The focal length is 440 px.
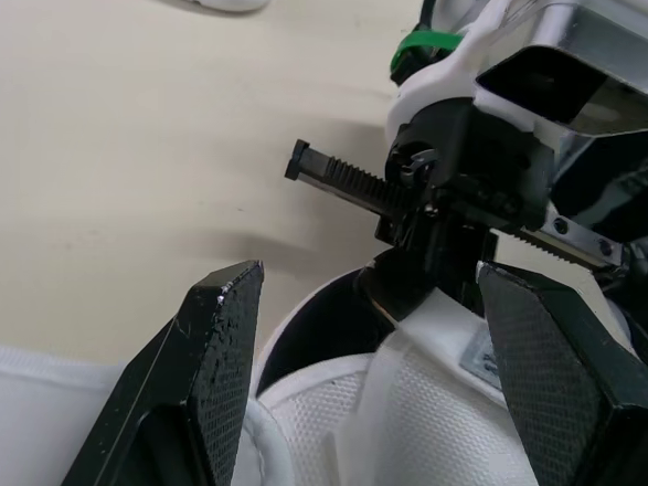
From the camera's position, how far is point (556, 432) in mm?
68

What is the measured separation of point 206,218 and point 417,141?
0.290 feet

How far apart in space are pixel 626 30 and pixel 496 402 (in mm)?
89

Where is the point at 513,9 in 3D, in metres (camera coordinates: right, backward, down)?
(0.044, -0.099, -0.054)

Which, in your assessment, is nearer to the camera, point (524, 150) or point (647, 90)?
point (647, 90)

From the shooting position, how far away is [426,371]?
115 mm

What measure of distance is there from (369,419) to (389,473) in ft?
0.043

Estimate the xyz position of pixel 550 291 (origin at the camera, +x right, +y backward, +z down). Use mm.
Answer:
(41, -77, 9)

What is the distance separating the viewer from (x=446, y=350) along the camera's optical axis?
4.58 inches

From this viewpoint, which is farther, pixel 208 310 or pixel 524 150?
pixel 524 150

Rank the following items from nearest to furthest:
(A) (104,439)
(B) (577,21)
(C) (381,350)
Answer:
1. (A) (104,439)
2. (B) (577,21)
3. (C) (381,350)

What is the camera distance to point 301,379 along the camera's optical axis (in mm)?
112

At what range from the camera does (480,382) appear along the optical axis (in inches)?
4.42

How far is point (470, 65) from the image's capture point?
12.3 centimetres

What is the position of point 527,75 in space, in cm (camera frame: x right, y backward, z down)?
(4.9, -10.3, -4.0)

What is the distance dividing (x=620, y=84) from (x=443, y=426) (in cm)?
8.7

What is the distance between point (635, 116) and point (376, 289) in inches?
3.05

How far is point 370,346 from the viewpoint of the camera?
0.429 ft

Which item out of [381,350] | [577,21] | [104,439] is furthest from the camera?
[381,350]

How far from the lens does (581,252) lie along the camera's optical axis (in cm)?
14.4

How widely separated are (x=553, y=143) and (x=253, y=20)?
20.6 centimetres

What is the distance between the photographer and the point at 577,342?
6.4cm

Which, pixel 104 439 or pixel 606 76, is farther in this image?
pixel 606 76
